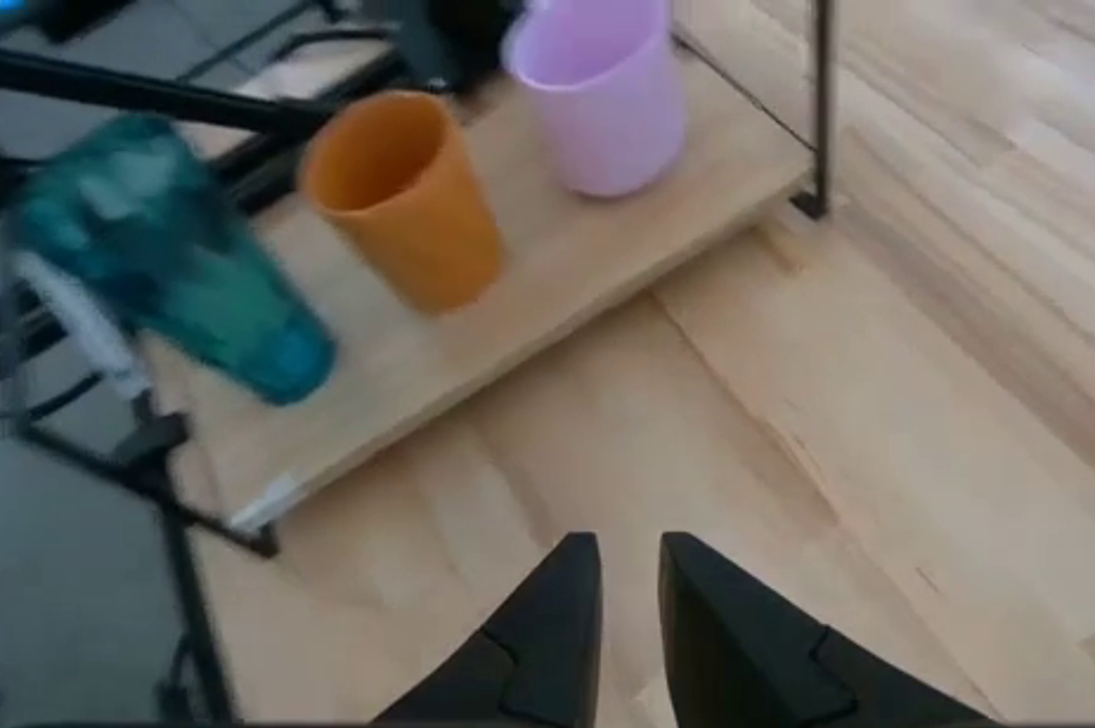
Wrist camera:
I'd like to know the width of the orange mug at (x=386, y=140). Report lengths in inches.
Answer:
The orange mug at (x=386, y=140): about 3.1in.
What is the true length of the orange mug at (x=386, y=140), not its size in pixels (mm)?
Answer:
About 123mm.
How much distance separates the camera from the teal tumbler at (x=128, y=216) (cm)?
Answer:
About 34.2cm from the camera.
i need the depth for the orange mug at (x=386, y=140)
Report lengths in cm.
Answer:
It's 44.0cm away.
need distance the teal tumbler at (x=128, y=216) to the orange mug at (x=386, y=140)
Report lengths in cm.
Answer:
I get 15.3cm.
